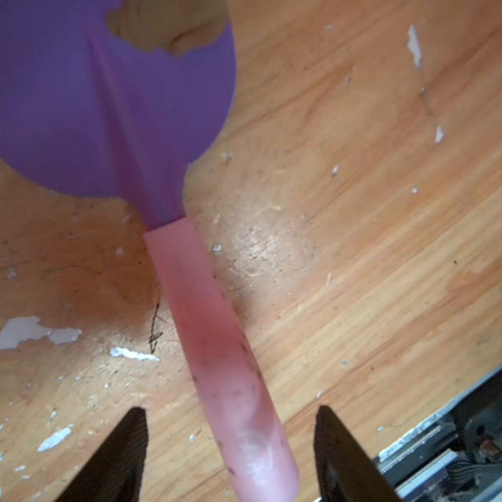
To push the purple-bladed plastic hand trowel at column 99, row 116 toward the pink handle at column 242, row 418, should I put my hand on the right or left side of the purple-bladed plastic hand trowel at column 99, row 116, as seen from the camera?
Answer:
left
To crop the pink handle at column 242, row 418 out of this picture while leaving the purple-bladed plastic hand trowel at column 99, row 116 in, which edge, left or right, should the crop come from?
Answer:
right
